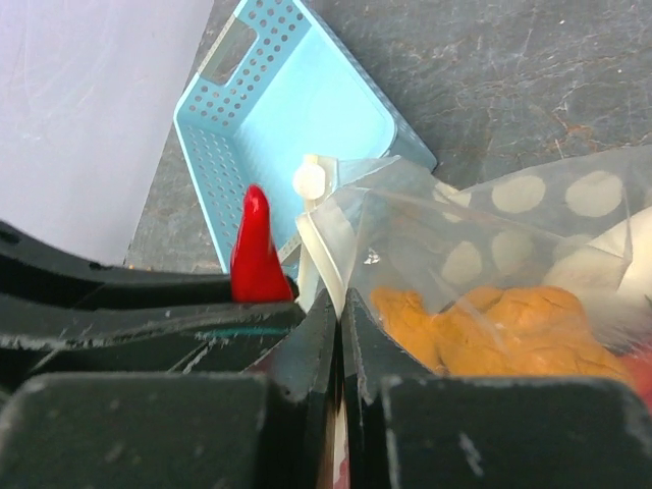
(1) Which is further into the scene, the spot at pixel (185, 250) or the spot at pixel (229, 71)?
Solution: spot at pixel (185, 250)
(2) Work out how far the spot at pixel (454, 71) is from the camera's viewpoint. Measure in centimetres. No need to be exact. Digits only.
Solution: 38
(3) Who's farther from the camera here, the spot at pixel (180, 210) or the spot at pixel (100, 360)?
Solution: spot at pixel (180, 210)
(4) what is distance between the spot at pixel (229, 71) and the spot at pixel (251, 278)
Measure in centimetres. No need to be exact. Digits only.
Solution: 43
(5) From the camera, how far is the spot at pixel (26, 111) (centimetres)? No need to be exact. Digits only.
Solution: 68
(6) how far away is the spot at pixel (251, 278) from the camera in this shot
Measure in centimetres. No need to be exact. Digits only.
Solution: 17
(7) Find the distance between the spot at pixel (100, 360) and the spot at pixel (26, 111). Measure in centimetres. No need to be exact. Digits only.
Solution: 69
